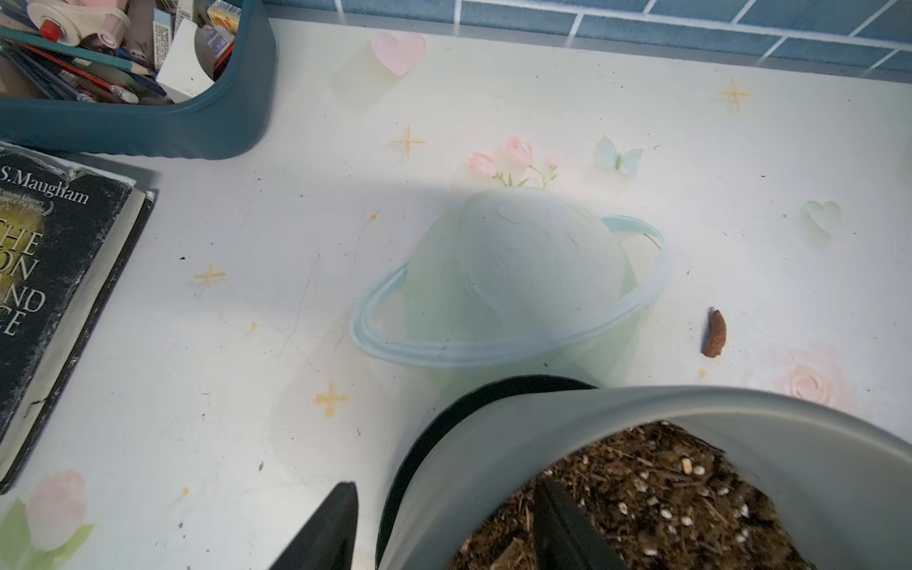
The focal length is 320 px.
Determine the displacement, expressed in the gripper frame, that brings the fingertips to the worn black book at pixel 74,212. Left by 27.5 centimeters, up by 4.0 centimeters, forward by 17.8 centimeters.
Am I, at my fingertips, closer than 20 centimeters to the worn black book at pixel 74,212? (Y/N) N.
